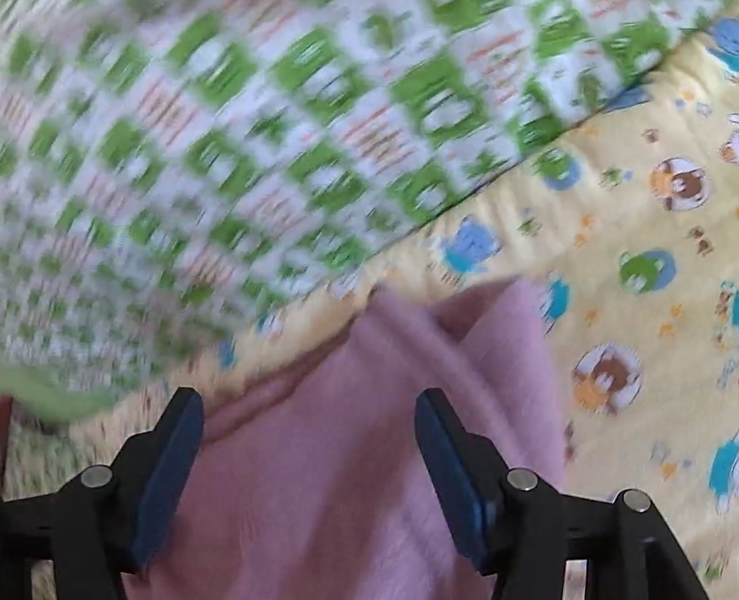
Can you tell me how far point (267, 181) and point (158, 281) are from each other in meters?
0.13

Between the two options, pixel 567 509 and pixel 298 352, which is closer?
pixel 567 509

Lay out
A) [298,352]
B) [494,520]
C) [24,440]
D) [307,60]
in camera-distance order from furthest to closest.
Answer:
[24,440] > [298,352] > [307,60] > [494,520]

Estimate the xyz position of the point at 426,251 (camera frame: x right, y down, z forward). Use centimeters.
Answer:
(2.9, -2.5, 21.5)

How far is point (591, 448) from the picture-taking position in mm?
137

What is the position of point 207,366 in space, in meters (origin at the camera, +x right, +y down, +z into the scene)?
(-0.138, 0.058, 0.341)

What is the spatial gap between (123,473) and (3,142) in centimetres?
27.7

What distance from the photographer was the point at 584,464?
5.37 inches

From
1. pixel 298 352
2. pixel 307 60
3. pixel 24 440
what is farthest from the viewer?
pixel 24 440

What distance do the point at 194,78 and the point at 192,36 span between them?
2.3cm

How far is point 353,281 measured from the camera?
0.24 metres

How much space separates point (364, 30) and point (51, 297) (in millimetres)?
351

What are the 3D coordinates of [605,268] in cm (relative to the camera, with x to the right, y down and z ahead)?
(9.5, -1.2, 15.0)

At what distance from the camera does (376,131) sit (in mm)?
197

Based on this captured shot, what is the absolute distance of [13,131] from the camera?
0.619 ft

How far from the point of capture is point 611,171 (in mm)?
154

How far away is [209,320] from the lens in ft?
1.04

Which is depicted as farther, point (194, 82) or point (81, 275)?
point (81, 275)

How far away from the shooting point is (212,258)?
268mm

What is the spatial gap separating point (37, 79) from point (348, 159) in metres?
0.20

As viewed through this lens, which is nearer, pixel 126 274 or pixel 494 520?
pixel 494 520

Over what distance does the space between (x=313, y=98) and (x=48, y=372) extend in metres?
0.48

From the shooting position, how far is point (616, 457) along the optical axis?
12.8 cm
